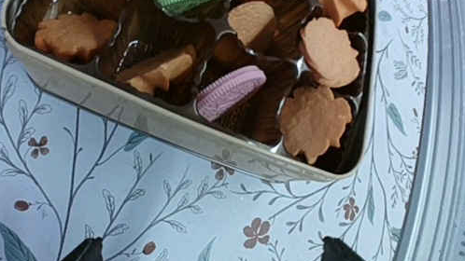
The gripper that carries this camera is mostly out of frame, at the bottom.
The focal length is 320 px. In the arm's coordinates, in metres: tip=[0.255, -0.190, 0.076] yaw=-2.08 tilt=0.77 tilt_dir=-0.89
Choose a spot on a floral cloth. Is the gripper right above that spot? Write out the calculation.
Floral cloth: pixel (24, 174)
Where the gripper would land: (167, 224)
Gap right in the image: about -0.078 m
Gap up in the image: about 0.023 m
Image right, in the arm's axes = (cos(yaw), sin(yaw)) = (cos(-2.08), sin(-2.08)) = (-0.487, -0.873)
Image up, in the arm's axes = (-sin(yaw), cos(yaw)) = (0.873, -0.487)
Move = gap right * image right + gap up * image up = -0.078 * (-0.487, -0.873) + 0.023 * (0.873, -0.487) = (0.058, 0.057) m
Target = tip + move = (0.255, -0.190) + (0.058, 0.057) = (0.313, -0.133) m
Distance to move = sqrt(0.058^2 + 0.057^2) = 0.081 m
Lined up (within 0.02 m)? 0.081 >= 0.02, so no
